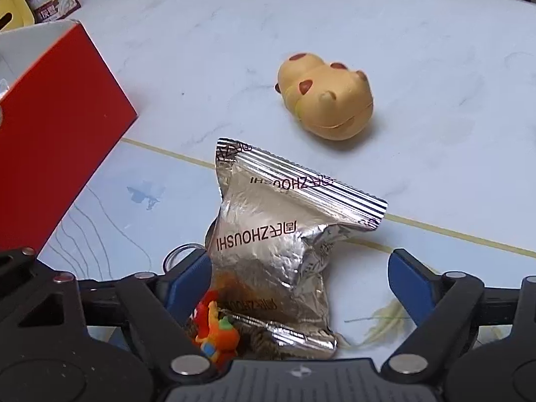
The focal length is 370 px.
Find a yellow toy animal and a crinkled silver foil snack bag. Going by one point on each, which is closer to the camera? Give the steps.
Yellow toy animal: at (329, 99), depth ≈ 21.5 cm
Crinkled silver foil snack bag: at (282, 215), depth ≈ 17.4 cm
Comparison: 17.4 < 21.5
Closer: crinkled silver foil snack bag
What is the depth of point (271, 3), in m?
0.404
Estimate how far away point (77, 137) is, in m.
0.265
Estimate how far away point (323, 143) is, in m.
0.257
